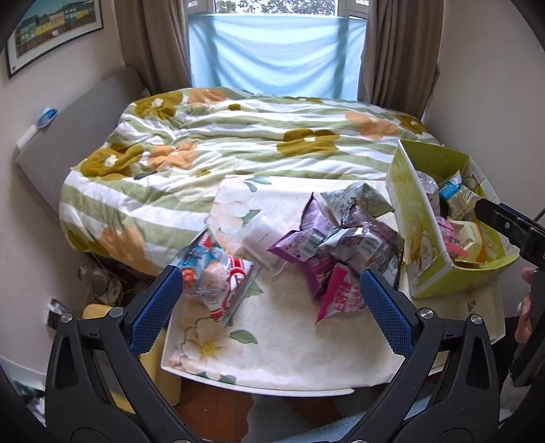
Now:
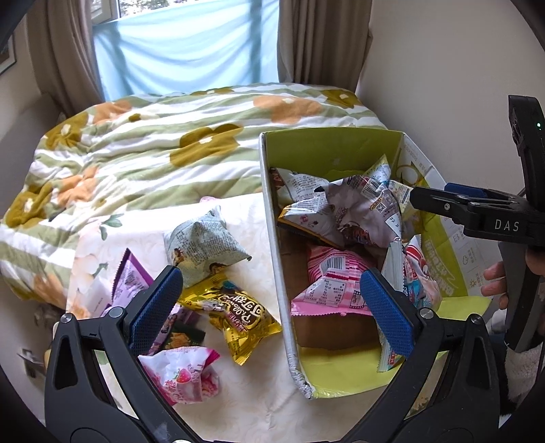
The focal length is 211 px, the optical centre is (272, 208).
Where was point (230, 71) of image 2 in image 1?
[315, 84]
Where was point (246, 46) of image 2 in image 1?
[332, 64]
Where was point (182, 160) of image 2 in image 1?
[290, 151]
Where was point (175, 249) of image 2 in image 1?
[352, 198]
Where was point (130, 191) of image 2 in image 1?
[240, 167]
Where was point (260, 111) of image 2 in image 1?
[352, 124]
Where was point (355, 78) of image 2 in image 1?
[422, 107]
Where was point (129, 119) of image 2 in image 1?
[229, 107]
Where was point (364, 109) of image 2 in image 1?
[430, 137]
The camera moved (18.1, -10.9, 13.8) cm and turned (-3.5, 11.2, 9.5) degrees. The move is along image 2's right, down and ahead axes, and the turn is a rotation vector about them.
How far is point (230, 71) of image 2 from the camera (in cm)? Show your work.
In image 1: (315, 84)
Lens distortion: too large to triangulate
Depth ≈ 117.1 cm
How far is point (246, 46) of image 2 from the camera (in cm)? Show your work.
In image 1: (332, 64)
Lens distortion: too large to triangulate
Depth ≈ 105.6 cm
